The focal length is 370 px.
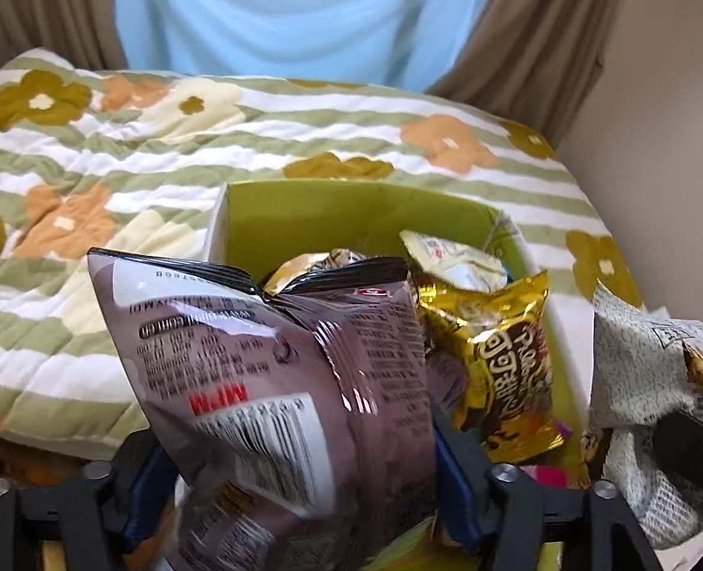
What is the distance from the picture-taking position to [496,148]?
1.013 meters

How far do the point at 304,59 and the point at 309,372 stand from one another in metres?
1.417

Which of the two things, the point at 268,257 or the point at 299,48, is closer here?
the point at 268,257

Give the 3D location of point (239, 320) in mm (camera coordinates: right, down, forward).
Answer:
(-24, 7, 76)

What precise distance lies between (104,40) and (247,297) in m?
1.364

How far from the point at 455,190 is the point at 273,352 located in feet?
2.717

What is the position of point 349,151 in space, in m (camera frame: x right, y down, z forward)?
(0.001, -0.312, 0.828)

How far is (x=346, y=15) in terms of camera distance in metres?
1.074

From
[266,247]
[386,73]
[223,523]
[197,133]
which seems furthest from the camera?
[386,73]

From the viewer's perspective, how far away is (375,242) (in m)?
0.319

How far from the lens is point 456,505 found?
73 mm

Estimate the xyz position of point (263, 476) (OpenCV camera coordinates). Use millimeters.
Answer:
(-17, 39, 66)

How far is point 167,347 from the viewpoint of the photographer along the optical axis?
0.226 feet

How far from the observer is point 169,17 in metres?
0.940

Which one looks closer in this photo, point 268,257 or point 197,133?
point 268,257

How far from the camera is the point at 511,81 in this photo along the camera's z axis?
1159 millimetres

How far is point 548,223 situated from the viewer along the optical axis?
85.3 centimetres

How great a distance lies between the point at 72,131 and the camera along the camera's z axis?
2.060 feet

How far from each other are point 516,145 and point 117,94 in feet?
3.969

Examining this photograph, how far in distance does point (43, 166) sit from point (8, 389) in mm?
463

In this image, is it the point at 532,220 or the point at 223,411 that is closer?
the point at 223,411

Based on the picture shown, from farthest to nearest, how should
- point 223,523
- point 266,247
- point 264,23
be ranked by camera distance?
point 264,23, point 266,247, point 223,523

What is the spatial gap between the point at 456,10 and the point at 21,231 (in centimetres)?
152.3
